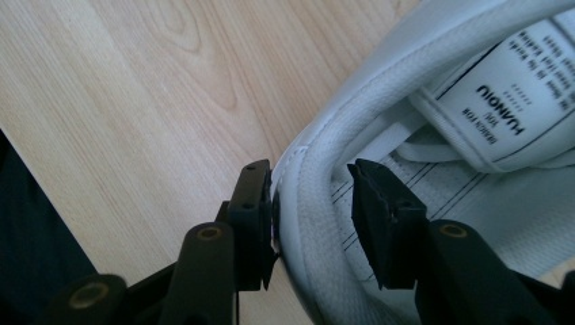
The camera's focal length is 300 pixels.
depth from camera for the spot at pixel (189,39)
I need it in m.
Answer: 0.157
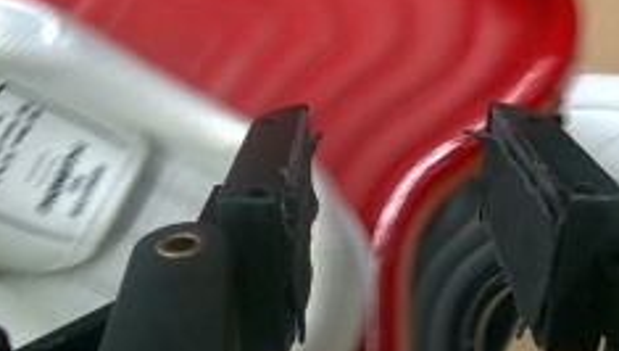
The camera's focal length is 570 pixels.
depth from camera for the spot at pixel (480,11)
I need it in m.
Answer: 0.241
